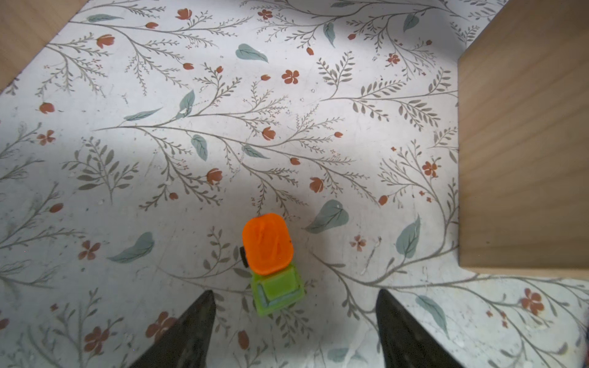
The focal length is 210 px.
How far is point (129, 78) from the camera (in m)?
0.177
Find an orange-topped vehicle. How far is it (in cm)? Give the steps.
Pixel: (267, 249)
Edge pixels: (250, 269), (293, 256)
Apparent span = sqrt((293 - 250)^2 + (269 - 256)^2) = 45 px
Physical span ≈ 2.2 cm
Distance from the camera = focal length * physical span / apparent span = 210 * 2.2 / 45 = 10.3 cm
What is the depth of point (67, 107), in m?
0.164
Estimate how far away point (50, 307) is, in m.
0.122
